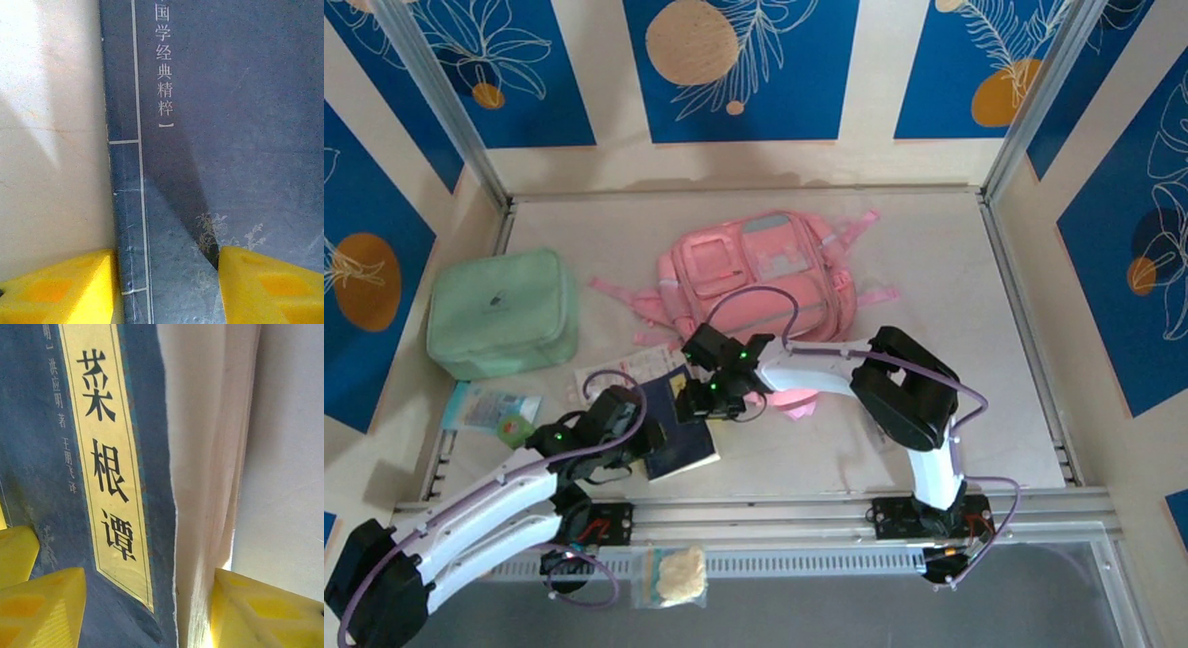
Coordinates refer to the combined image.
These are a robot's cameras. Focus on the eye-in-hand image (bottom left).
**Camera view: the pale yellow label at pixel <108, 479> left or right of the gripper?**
Easy: left.

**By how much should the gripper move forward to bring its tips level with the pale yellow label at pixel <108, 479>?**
It's 5 millimeters.

